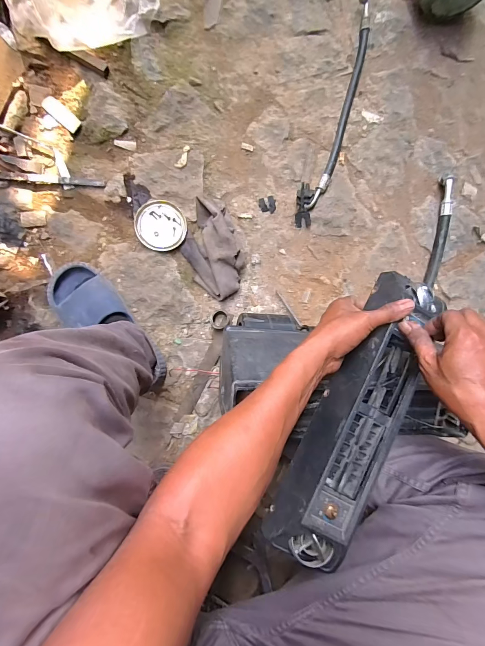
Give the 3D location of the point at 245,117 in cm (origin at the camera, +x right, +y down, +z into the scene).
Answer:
(0.6, -46.3, 72.1)

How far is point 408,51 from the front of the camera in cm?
76.8

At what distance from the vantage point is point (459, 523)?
0.349 metres

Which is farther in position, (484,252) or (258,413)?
(484,252)

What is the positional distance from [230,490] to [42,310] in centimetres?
57.2

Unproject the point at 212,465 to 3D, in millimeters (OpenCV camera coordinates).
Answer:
(-28, 131, 293)

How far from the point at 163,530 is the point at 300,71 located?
2.938 ft

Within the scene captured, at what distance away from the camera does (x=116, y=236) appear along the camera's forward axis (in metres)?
0.682

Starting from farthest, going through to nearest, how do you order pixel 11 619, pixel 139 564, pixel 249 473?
pixel 249 473 → pixel 139 564 → pixel 11 619

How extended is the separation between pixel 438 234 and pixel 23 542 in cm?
91.0

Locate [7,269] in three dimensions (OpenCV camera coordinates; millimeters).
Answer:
(-472, -108, 644)

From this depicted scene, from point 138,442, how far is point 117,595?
1.646 ft

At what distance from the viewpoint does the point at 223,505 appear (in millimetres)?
280

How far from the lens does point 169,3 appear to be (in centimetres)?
66.9

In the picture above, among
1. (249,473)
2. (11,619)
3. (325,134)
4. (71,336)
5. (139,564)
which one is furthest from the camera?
(325,134)

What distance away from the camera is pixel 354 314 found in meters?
0.398

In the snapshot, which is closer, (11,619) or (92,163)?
(11,619)

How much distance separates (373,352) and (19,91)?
32.13 inches

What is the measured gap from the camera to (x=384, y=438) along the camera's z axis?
0.389 meters

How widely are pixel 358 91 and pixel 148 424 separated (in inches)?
35.27

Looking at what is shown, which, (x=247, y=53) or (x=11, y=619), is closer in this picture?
(x=11, y=619)

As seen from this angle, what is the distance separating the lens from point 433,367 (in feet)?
1.149

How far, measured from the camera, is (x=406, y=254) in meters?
0.786
